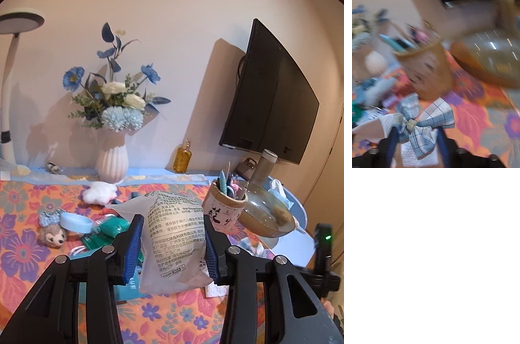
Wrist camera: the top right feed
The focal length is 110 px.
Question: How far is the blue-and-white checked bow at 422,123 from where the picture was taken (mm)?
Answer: ~114 millimeters

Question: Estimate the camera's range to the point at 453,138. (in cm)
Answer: ~16.3 centimeters

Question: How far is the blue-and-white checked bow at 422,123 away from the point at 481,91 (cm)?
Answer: ~15.0 centimeters

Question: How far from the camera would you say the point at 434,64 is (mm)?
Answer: ~192 millimeters

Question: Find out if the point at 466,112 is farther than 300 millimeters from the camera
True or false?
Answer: false

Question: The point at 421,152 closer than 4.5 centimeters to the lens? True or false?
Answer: false

